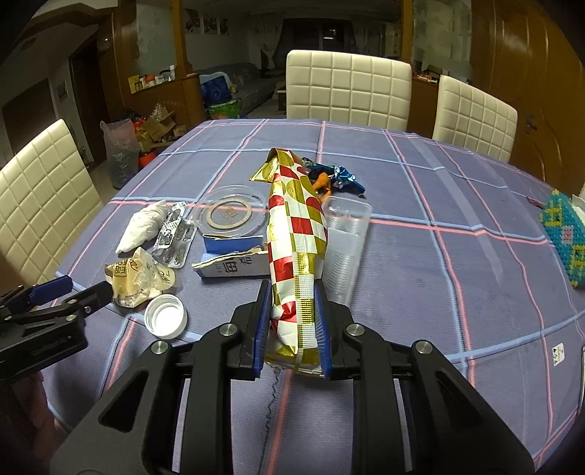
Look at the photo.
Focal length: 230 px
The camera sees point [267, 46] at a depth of 417 cm.
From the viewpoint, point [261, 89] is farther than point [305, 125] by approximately 288 cm.
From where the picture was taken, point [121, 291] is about 16 cm away.
